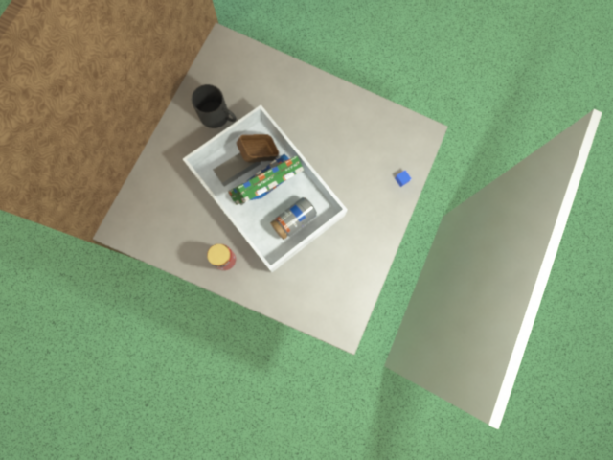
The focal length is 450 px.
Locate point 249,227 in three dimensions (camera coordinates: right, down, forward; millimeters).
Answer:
(-158, -7, 1282)

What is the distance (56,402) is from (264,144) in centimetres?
147.9

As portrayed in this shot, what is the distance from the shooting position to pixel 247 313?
80.52 inches

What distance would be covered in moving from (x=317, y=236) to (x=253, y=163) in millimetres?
270

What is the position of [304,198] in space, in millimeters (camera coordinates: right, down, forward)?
(-6, -85, 1240)

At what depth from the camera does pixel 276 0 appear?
234.8 cm

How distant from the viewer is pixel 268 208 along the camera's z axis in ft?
4.242

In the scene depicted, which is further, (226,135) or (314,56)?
(314,56)

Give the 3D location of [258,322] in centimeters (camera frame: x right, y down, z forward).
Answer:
(-21.3, 41.0, 203.9)

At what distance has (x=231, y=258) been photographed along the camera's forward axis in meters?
1.182

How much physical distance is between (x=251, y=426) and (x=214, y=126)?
1296 millimetres

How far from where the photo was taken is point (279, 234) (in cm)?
123.8

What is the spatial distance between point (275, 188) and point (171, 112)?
37.4 cm

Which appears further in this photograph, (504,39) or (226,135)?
(504,39)

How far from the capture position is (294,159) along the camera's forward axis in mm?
1175

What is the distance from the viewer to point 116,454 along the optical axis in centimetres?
193.0

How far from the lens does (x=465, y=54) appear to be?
2313 millimetres

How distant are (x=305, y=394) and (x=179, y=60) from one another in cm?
141.5

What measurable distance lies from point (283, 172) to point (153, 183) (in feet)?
1.294

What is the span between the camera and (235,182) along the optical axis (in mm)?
1306
